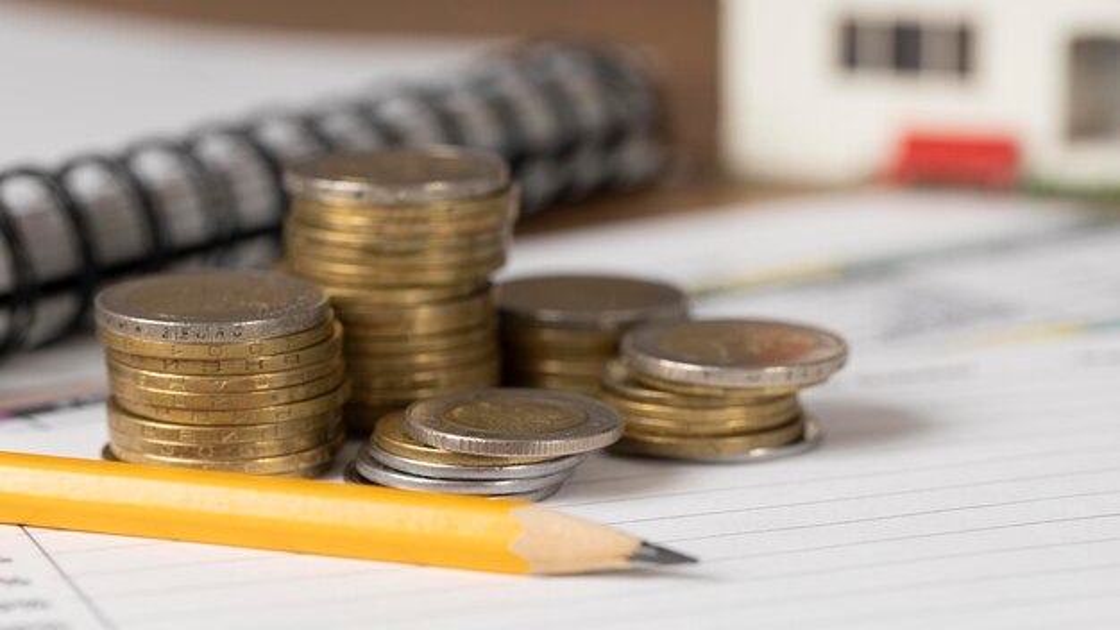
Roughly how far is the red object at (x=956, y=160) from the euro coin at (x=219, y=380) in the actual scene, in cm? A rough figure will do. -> 21 centimeters or so.
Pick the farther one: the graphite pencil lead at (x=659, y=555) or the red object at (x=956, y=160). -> The red object is more distant.
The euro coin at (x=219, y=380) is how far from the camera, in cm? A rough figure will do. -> About 34 centimeters.
